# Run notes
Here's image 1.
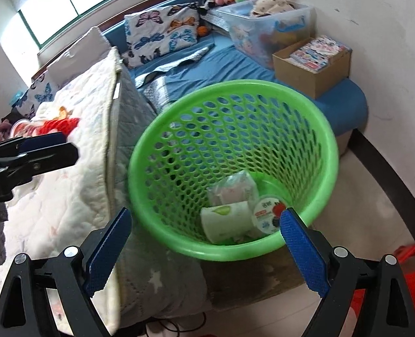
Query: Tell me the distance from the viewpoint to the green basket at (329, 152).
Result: Roughly 18.8 centimetres
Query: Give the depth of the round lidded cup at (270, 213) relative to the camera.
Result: Roughly 37.6 centimetres
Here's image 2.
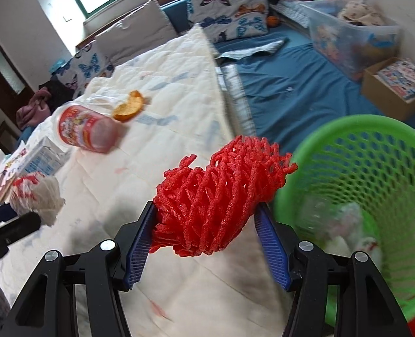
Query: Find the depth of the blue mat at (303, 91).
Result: Roughly 65.0 centimetres
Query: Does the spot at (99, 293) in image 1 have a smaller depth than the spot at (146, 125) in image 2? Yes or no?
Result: Yes
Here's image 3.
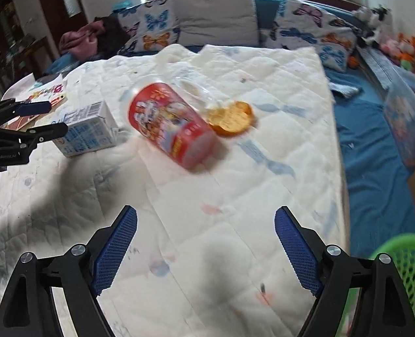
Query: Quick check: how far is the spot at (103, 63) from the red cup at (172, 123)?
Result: Roughly 50.4 centimetres
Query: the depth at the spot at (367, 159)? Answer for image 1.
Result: Roughly 70.8 centimetres
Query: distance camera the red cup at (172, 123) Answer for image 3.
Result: Roughly 21.7 centimetres
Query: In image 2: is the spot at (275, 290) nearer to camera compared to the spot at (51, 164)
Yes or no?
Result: Yes
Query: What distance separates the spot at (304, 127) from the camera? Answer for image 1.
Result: Roughly 25.5 centimetres
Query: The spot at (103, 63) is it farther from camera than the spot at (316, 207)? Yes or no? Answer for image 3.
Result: Yes
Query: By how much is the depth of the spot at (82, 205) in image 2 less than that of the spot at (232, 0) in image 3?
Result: 75.9 centimetres
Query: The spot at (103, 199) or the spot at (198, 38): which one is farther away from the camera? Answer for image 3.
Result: The spot at (198, 38)
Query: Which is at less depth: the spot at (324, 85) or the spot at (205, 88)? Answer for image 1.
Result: The spot at (205, 88)
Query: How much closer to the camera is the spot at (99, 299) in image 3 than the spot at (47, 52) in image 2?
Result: 111.8 centimetres
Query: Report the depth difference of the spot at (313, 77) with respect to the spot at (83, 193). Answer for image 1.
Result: Roughly 31.8 centimetres
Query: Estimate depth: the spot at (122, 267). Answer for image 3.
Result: Roughly 18.5 centimetres
